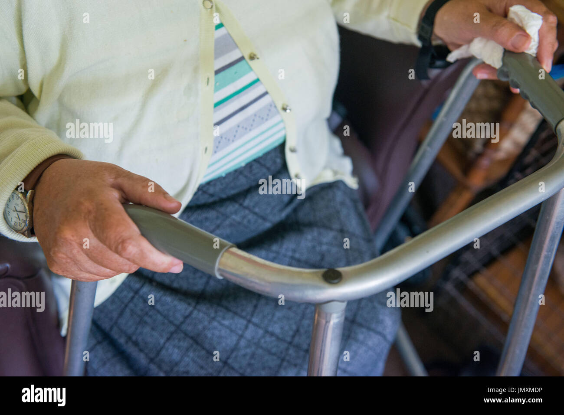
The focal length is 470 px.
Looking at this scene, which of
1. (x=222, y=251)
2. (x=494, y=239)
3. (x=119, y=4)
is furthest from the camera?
(x=494, y=239)

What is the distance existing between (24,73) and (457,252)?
1010mm

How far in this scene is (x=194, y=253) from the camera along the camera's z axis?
39 centimetres

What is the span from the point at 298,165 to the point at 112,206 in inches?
15.9

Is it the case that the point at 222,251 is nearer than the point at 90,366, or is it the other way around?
the point at 222,251

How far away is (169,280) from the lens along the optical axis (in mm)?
689

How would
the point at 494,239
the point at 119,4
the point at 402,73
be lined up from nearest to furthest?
the point at 119,4
the point at 402,73
the point at 494,239

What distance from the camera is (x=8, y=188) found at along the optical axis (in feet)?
1.46

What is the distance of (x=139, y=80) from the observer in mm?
572

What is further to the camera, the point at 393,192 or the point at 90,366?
the point at 393,192

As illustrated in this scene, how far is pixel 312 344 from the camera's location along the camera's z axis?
0.42 metres

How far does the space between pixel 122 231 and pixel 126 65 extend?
0.83ft

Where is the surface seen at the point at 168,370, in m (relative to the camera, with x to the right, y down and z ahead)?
(-0.16, 0.22, 0.65)

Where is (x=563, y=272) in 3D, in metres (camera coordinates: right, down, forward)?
(0.65, 0.15, 1.09)

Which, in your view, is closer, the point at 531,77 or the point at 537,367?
the point at 531,77

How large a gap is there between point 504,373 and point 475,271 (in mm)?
627

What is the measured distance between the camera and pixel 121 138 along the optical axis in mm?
583

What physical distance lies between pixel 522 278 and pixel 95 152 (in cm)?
56

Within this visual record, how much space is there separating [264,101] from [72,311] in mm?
373

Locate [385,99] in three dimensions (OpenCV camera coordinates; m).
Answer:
(0.19, -0.20, 0.88)

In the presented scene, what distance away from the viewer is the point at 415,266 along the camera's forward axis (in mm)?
386

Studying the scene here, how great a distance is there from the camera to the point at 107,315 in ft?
2.25

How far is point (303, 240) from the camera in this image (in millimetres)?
756
